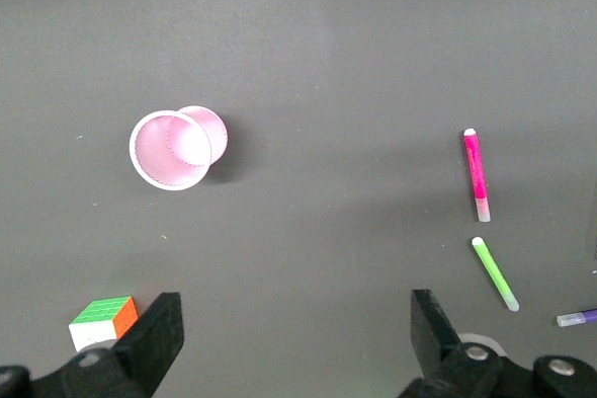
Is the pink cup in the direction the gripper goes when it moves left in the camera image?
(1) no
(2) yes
2

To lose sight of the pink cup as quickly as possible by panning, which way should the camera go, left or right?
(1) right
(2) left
1

